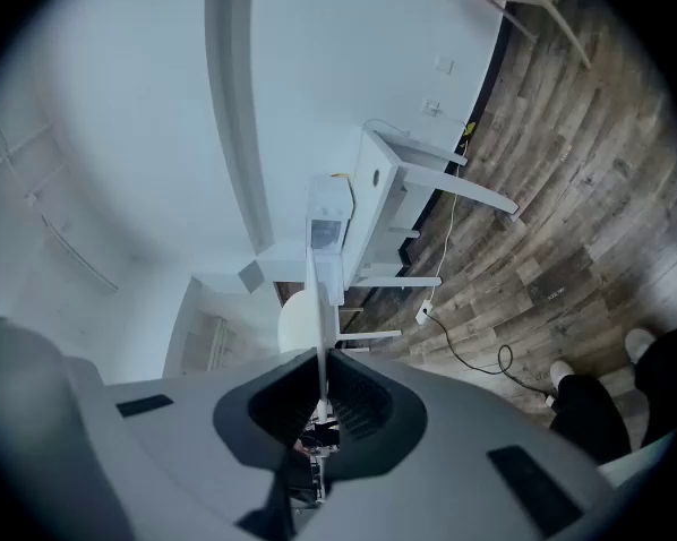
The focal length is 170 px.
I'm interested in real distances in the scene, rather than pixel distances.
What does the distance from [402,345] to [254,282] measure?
1642 mm

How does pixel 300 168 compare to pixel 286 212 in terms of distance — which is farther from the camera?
pixel 286 212

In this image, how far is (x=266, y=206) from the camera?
1152mm

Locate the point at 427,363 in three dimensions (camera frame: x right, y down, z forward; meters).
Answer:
(0.758, 0.800, 1.280)

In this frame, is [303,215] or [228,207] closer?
[228,207]

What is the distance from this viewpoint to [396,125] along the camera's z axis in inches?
29.38

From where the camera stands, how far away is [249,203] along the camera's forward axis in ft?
3.625

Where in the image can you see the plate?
(297,323)

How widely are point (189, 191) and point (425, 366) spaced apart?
7.206 feet

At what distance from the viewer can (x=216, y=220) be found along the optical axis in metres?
1.021

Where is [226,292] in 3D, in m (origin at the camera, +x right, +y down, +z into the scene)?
(-1.153, 0.239, 1.577)

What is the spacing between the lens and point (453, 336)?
104.8 centimetres

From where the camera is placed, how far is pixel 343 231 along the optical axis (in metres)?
1.024

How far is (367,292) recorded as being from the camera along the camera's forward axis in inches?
102.59

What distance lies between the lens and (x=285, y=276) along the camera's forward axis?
165.0cm

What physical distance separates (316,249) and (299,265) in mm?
401

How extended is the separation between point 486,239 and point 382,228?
70.1 centimetres

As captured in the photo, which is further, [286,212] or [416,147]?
[286,212]
